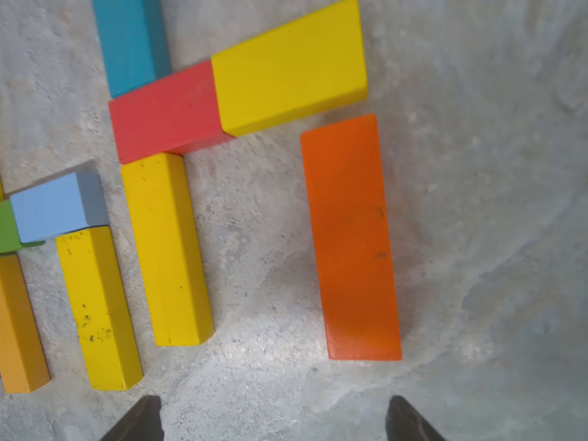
(1) Fingertips to the orange block at pixel x=351, y=236, what's the distance?
Options: 22.4 cm | 11.9 cm | 3.4 cm | 6.4 cm
Solution: 6.4 cm
(2) how much do we translate the arm in the plane normal to the approach direction to target the short yellow block at pixel x=290, y=65
Options: 0.7 cm to the right, 9.5 cm up | 0.7 cm to the right, 9.5 cm down
Solution: 0.7 cm to the right, 9.5 cm up
(3) Looking down the gripper's axis, how far ahead of the tips is the short yellow block at pixel x=290, y=65?
Options: 4.0 cm | 7.1 cm | 12.4 cm | 21.8 cm
Solution: 7.1 cm
